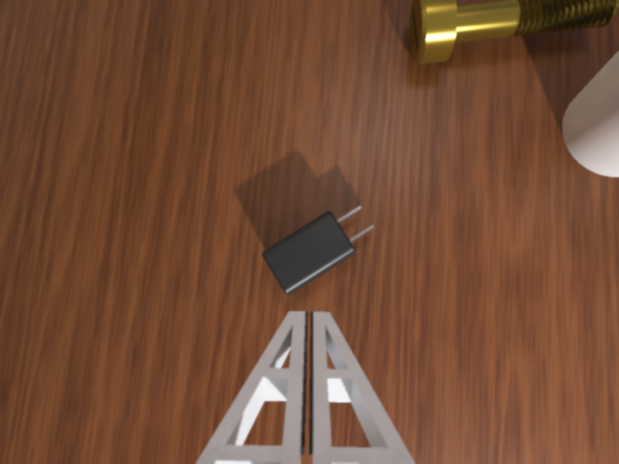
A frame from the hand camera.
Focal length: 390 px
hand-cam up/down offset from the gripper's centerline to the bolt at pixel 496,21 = Up by 4 in
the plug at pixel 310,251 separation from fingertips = 4 in
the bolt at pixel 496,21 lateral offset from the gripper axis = Right by 4 in
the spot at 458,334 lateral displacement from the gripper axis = Right by 3 in
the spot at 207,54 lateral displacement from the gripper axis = Left by 3 in
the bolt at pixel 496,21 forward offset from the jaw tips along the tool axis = 6 in
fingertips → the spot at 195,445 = 6 in
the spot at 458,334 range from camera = 8 in
